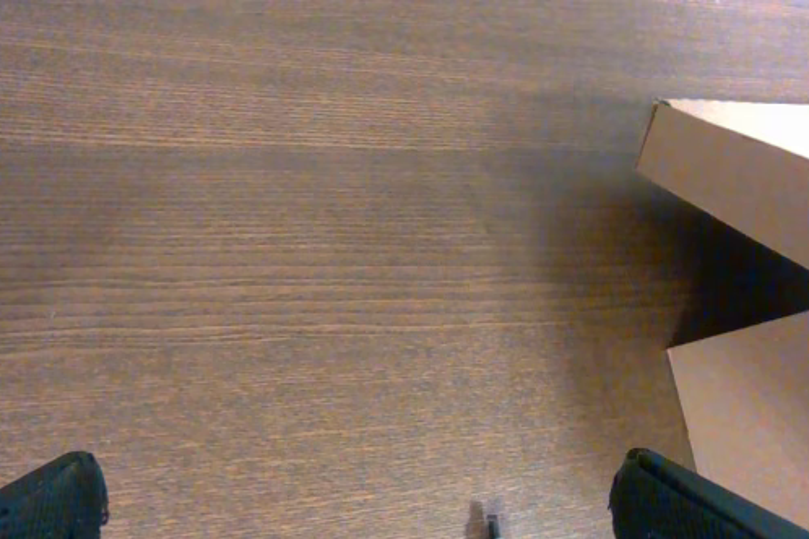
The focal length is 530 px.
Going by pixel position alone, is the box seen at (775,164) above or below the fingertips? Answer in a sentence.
In the photo, the box seen at (775,164) is above the fingertips.
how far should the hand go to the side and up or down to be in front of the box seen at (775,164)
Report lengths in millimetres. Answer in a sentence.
Go 169 mm right and 25 mm up.
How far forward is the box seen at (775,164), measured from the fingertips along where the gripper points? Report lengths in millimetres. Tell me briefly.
146 mm ahead.
